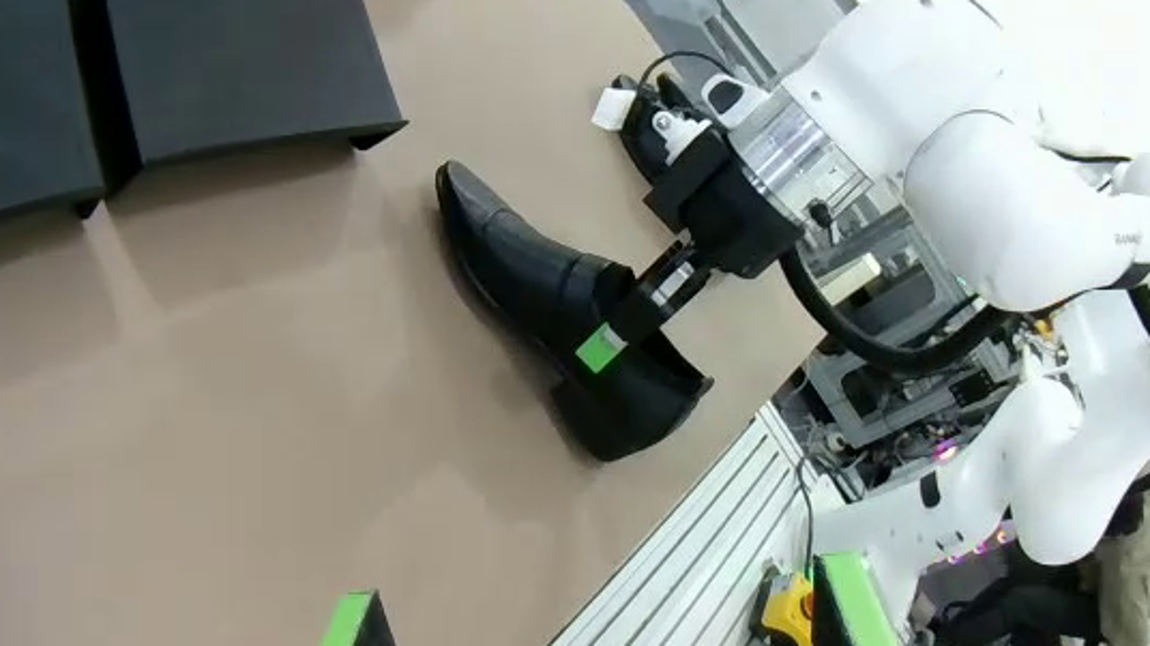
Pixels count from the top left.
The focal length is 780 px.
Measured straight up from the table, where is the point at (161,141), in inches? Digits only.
2.6
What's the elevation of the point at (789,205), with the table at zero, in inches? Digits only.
9.7
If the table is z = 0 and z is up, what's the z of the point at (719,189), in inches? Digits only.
8.6
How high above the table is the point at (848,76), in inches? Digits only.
12.6
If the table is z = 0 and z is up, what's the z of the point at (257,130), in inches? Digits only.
2.6
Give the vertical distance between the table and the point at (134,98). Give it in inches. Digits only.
2.9
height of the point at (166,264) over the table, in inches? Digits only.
0.0
